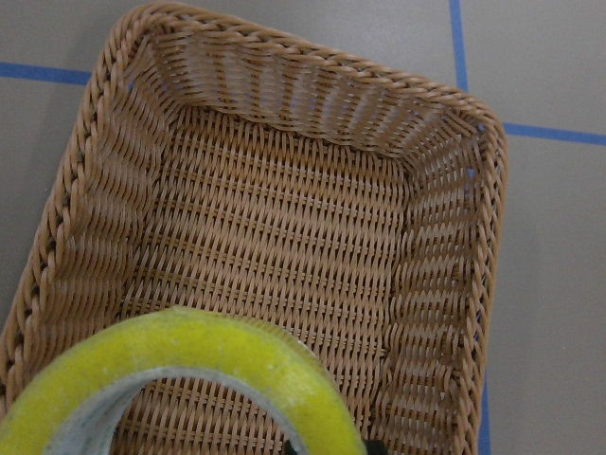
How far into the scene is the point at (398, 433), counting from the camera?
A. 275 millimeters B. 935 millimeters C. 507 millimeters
A
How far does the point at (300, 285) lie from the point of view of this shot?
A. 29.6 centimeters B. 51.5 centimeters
A
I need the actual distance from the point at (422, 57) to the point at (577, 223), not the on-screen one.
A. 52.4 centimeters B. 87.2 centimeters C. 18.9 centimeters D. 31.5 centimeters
C
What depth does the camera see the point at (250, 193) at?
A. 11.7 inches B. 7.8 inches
A
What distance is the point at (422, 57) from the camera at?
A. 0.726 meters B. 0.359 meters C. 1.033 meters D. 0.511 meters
B
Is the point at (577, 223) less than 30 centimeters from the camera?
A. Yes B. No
B
